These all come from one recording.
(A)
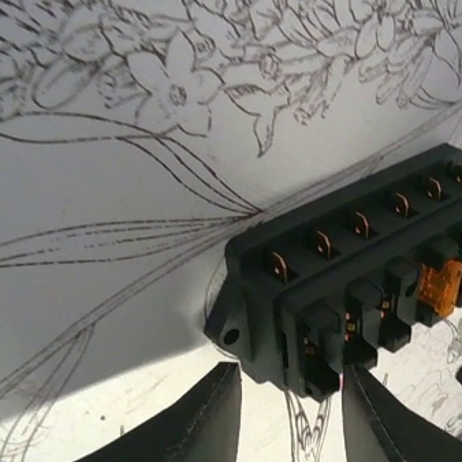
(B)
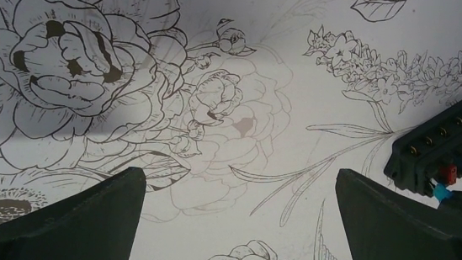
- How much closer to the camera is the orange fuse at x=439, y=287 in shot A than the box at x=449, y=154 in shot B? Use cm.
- 8.5 centimeters.
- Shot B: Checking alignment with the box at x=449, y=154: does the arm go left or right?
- Right.
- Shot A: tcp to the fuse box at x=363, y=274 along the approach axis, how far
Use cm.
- 1.8 centimeters.
